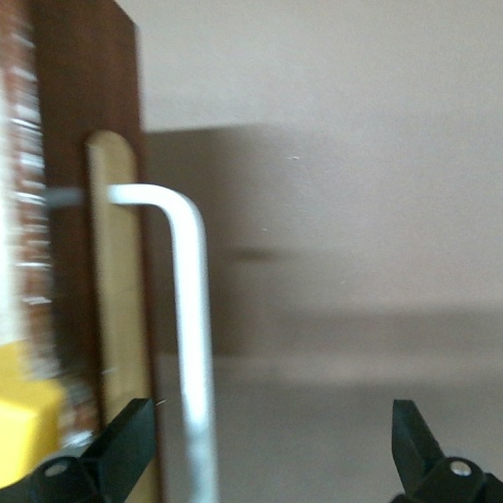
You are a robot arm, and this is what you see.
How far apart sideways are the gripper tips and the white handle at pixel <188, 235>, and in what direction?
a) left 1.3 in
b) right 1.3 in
a
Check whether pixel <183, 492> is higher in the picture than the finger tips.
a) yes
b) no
b
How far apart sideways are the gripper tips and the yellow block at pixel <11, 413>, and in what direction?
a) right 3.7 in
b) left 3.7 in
b
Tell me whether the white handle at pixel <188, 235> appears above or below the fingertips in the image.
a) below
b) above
b
